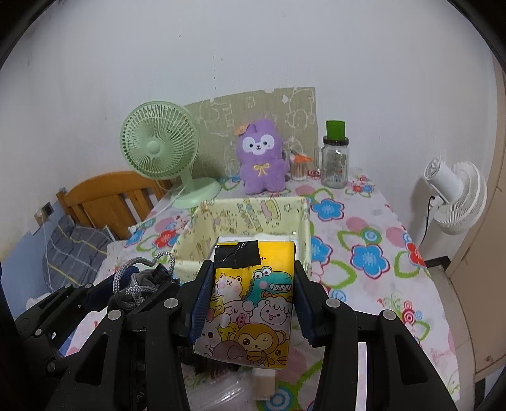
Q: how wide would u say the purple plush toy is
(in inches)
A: 4.8 inches.
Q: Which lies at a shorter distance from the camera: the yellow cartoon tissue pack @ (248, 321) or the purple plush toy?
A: The yellow cartoon tissue pack.
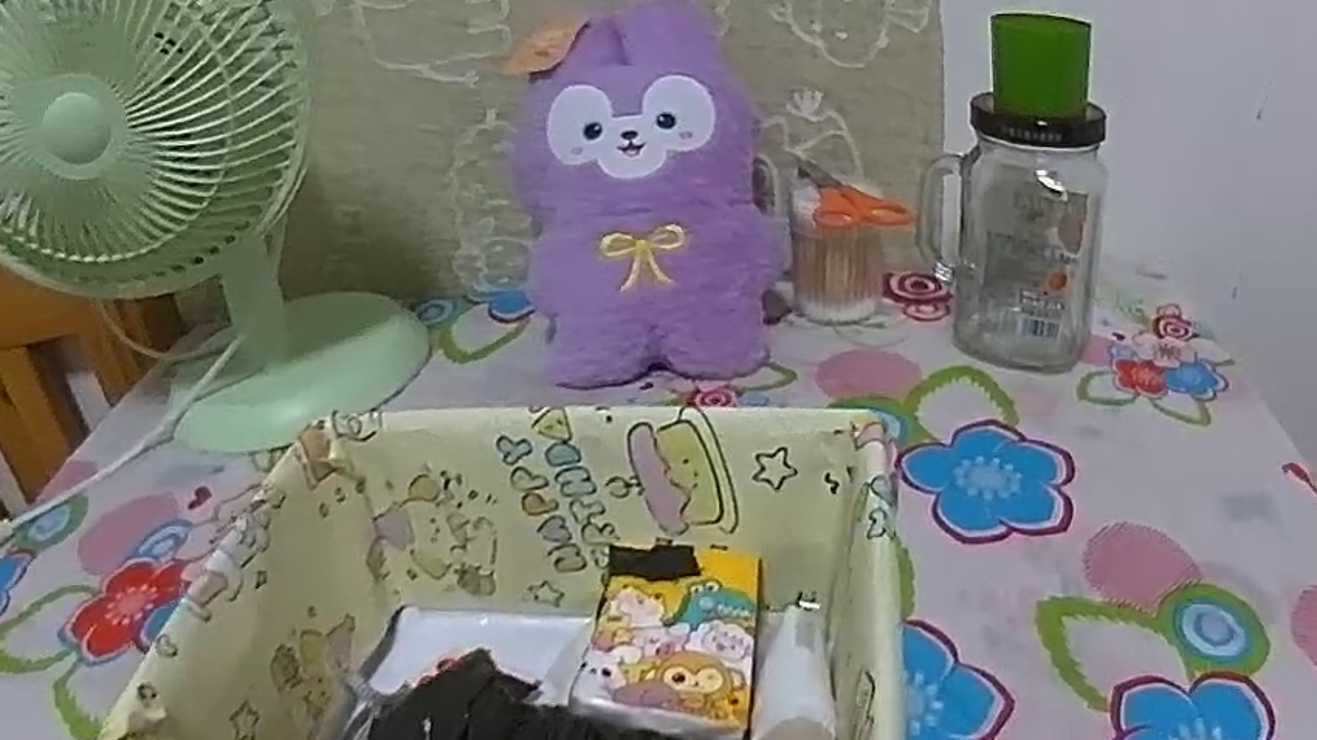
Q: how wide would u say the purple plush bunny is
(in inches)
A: 4.7 inches.
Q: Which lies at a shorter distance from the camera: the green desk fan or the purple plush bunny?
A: The green desk fan.
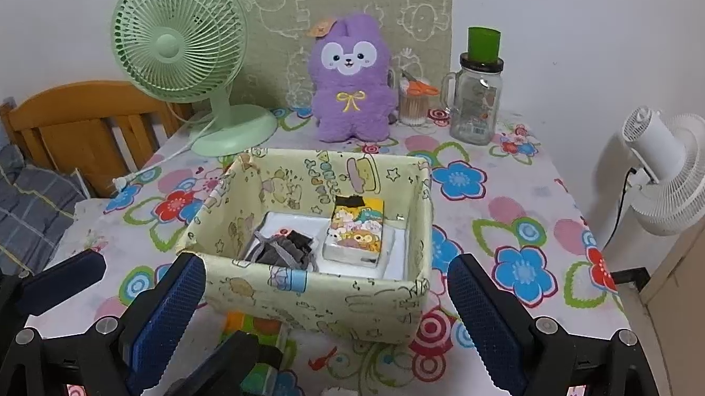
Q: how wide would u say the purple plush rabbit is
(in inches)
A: 4.8 inches.
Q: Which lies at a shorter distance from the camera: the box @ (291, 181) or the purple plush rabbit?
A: The box.
